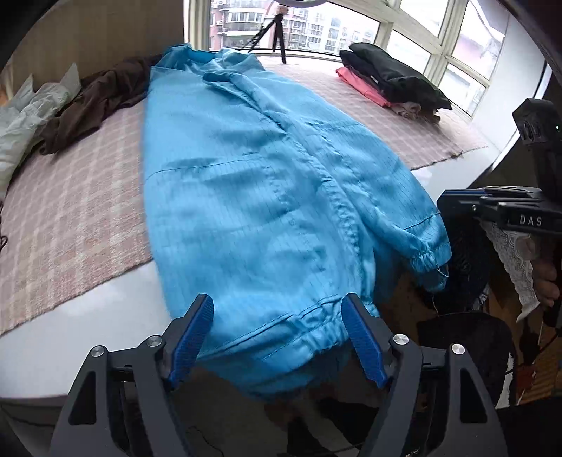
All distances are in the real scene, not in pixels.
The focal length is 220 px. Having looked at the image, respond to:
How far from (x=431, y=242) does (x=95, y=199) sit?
1.097ft

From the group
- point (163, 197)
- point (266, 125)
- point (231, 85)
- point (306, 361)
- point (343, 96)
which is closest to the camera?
point (306, 361)

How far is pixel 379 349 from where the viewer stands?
0.065 meters

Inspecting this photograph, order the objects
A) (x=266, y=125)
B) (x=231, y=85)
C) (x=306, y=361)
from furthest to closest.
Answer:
(x=231, y=85)
(x=266, y=125)
(x=306, y=361)

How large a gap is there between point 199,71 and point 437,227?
1.741ft

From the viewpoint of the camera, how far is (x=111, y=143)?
8.81 inches

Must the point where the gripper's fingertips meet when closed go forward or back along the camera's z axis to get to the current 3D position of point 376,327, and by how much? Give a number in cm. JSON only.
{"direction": "back", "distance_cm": 5.2}

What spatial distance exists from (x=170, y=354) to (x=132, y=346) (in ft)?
0.254

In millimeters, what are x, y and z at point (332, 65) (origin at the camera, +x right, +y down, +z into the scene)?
(207, -649, 611)

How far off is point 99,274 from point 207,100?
274 mm

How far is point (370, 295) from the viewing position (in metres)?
0.129

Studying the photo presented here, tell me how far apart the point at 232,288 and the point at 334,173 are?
0.433ft

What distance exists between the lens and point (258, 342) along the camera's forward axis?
103 millimetres

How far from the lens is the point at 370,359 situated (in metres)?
0.069

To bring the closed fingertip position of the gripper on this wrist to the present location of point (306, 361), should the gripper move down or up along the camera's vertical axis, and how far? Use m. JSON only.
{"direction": "down", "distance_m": 0.033}

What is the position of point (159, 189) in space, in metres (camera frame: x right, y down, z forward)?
(-0.098, -0.039, 0.157)

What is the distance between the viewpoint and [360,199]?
6.82 inches

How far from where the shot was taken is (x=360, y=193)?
0.574 ft

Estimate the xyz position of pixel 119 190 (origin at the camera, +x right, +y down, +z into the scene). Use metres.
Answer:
(-0.162, -0.048, 0.174)

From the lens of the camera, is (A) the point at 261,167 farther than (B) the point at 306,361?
Yes

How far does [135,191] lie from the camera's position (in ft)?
0.572

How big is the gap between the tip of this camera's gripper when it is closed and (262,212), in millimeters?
64

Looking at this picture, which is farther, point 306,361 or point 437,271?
point 437,271

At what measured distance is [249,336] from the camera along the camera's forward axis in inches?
4.05

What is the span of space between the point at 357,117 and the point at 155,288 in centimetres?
37.9

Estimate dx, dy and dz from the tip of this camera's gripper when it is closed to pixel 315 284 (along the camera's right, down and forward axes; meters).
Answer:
(0.024, -0.006, 0.000)

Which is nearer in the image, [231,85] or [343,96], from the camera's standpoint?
[231,85]
